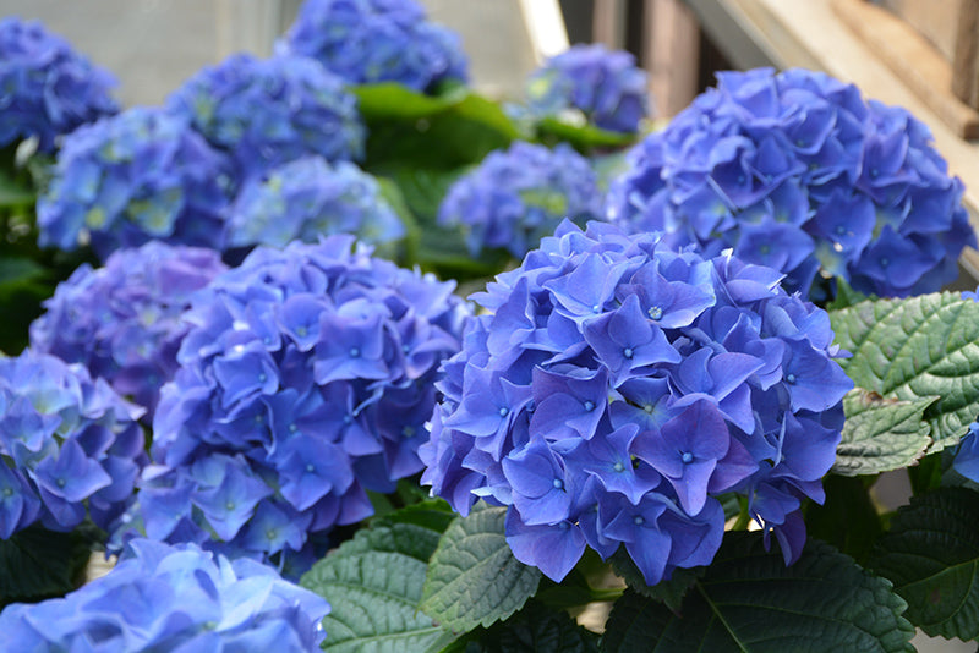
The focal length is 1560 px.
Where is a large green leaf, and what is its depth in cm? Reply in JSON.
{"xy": [431, 127], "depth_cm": 126.6}
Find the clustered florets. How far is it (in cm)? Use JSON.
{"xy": [636, 402], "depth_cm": 62.6}
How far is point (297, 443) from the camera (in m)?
0.739
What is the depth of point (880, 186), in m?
0.767
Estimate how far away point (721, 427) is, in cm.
61.0
